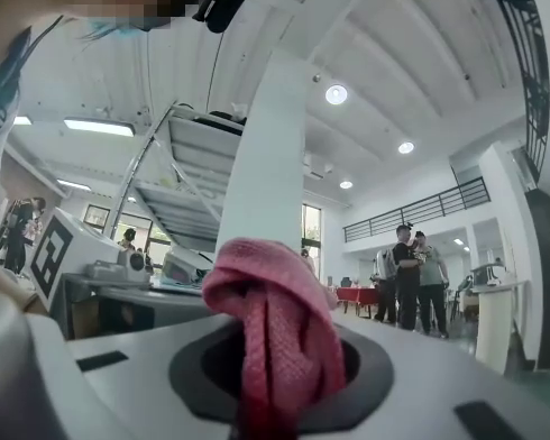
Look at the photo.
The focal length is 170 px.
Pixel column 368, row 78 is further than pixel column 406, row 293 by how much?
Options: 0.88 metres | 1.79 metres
1.79 metres
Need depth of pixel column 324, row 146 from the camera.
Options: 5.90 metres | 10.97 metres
5.90 metres
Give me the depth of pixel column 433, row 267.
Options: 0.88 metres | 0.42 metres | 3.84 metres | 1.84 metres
1.84 metres
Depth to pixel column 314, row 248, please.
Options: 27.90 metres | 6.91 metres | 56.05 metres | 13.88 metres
6.91 metres
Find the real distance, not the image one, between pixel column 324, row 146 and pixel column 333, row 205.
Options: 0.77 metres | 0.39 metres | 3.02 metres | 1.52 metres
3.02 metres
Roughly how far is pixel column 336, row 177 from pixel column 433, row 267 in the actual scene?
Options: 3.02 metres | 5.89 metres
5.89 metres
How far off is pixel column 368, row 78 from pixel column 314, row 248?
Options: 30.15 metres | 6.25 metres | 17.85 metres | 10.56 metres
6.25 metres
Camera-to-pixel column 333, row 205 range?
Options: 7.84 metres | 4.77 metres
7.84 metres
